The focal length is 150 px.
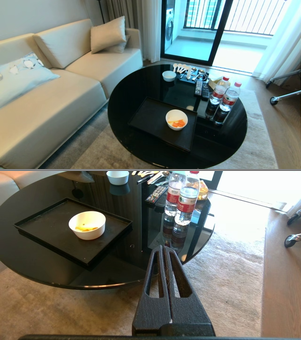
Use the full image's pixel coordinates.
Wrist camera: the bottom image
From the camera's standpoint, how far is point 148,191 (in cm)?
79.5

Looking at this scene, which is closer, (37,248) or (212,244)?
(37,248)

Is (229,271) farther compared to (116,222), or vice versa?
(229,271)

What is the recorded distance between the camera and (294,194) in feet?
4.893

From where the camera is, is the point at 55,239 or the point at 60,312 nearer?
the point at 55,239

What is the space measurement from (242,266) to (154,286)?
0.641 meters

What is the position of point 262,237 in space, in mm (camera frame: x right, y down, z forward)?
(946, -157, 1282)

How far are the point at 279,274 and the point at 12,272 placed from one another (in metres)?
1.758

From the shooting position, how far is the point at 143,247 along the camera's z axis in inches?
20.24

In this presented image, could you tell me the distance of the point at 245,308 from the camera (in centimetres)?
85.2

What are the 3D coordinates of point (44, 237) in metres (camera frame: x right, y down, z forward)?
(-0.370, -0.061, 0.519)

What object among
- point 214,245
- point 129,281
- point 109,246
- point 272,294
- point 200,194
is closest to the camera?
point 129,281

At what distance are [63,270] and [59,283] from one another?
42mm

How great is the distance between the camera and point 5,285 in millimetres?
878

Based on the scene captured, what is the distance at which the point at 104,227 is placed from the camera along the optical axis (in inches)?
21.17

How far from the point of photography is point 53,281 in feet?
1.361

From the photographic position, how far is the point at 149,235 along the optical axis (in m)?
0.561

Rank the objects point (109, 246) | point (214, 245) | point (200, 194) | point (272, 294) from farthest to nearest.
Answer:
point (214, 245) > point (272, 294) > point (200, 194) > point (109, 246)

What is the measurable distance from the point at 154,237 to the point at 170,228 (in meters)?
0.083

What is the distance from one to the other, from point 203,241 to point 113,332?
1.972 feet

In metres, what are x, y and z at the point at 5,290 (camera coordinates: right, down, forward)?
(-0.835, 0.198, 0.855)

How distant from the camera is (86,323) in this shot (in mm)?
759

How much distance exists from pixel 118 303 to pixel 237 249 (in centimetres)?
96.6
